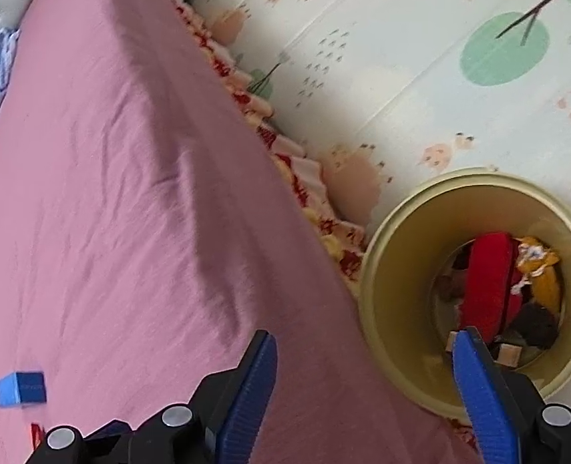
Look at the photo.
quick check: the surface at (x=13, y=191) or the surface at (x=503, y=314) closer to cam?
surface at (x=503, y=314)
Which of the two, the surface at (x=39, y=57) or the surface at (x=328, y=231), is further from the camera?
surface at (x=39, y=57)
Which is closer to the camera if you compare the surface at (x=54, y=15) and the surface at (x=334, y=420)?
surface at (x=334, y=420)
How far is the surface at (x=503, y=314) to the surface at (x=329, y=124)? In millimeters, please.
556
From the camera, how far is the surface at (x=329, y=124)? In millimeters, please.
901
What's the as-the-crow-flies distance from the surface at (x=328, y=231) to the surface at (x=54, y=15)? In millimeters, please.
1001
The surface at (x=334, y=420) is how far from the surface at (x=13, y=191)? In millimeters, please.
773
